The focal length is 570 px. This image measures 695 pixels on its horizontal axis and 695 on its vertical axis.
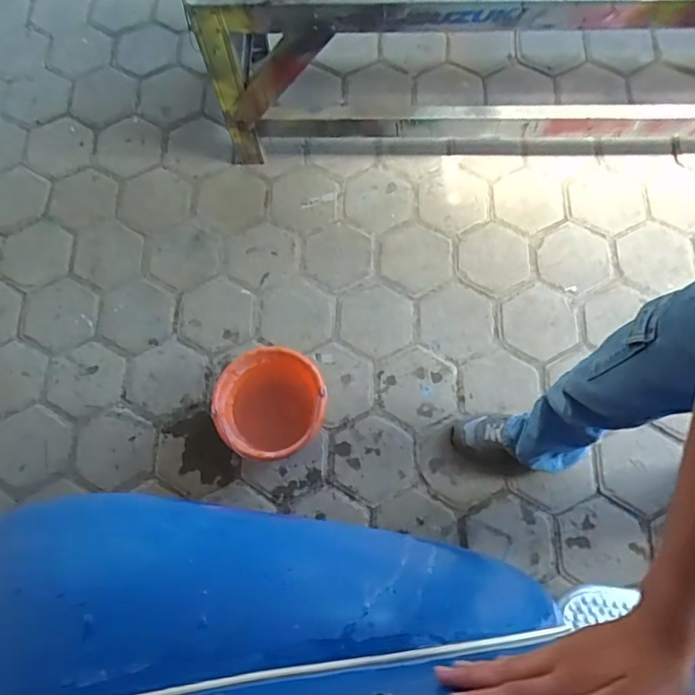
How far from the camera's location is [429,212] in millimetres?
1530

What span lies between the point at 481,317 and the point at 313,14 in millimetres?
767

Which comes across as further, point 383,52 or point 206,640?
point 383,52

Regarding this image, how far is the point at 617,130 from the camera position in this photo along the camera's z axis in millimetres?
1395

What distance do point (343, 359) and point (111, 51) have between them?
3.763 ft

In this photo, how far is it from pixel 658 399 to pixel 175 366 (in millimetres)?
1055

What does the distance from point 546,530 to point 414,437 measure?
1.146ft

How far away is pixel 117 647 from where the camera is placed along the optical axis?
0.485m

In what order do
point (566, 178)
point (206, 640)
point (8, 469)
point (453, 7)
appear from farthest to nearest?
point (566, 178) > point (8, 469) > point (453, 7) > point (206, 640)

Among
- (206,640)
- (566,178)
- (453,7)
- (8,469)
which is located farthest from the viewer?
(566,178)

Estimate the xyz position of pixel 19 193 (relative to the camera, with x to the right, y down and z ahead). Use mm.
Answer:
(-874, -411, 1511)

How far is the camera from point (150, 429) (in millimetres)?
1336

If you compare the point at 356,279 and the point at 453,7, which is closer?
the point at 453,7

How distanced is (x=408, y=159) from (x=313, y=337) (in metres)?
0.562

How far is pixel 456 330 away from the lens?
1.417 metres

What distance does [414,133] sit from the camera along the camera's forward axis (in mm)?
1445

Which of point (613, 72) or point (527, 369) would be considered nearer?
point (527, 369)

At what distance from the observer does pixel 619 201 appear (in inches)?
58.23

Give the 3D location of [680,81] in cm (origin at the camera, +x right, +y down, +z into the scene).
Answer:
(88.3, -70.5, 151.7)

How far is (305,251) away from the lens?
1493 millimetres

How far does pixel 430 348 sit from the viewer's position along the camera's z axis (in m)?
1.410

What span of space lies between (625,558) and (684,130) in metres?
1.031

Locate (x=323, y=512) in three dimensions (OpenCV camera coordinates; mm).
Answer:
(-54, 370, 1270)
